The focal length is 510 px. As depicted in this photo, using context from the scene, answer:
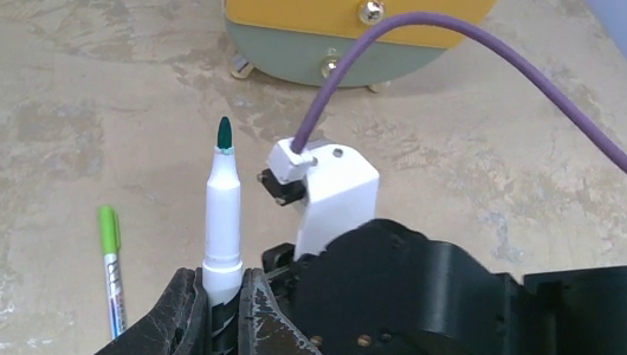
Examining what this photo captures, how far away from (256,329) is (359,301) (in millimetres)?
97

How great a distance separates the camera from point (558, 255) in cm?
55.3

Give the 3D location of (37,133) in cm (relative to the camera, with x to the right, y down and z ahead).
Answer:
(-24.0, -3.9, 41.8)

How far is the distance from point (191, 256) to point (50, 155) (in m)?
0.149

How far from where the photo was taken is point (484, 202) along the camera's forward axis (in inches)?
21.78

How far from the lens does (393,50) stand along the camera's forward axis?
0.488 meters

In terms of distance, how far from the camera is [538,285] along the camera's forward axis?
0.732 ft

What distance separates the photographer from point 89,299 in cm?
37.2

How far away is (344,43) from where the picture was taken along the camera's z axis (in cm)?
46.9

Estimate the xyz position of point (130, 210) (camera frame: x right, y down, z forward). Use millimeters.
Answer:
(-156, 28, 417)

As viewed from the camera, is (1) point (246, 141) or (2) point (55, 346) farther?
(1) point (246, 141)

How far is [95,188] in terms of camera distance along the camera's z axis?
0.414m

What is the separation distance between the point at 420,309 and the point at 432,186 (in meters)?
0.379

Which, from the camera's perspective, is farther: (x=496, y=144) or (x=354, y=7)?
(x=496, y=144)

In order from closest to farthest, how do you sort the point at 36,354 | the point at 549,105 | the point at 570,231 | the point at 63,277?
the point at 36,354
the point at 63,277
the point at 570,231
the point at 549,105

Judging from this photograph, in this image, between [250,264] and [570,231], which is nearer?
[250,264]

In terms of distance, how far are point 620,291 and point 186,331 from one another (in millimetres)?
168

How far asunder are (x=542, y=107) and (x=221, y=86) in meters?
0.397

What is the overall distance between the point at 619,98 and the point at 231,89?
0.520 metres

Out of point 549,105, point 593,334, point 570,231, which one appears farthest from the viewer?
point 549,105

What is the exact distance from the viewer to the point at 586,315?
197 mm

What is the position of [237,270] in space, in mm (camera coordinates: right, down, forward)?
(-19, 22, 121)

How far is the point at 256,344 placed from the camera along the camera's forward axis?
0.291 feet
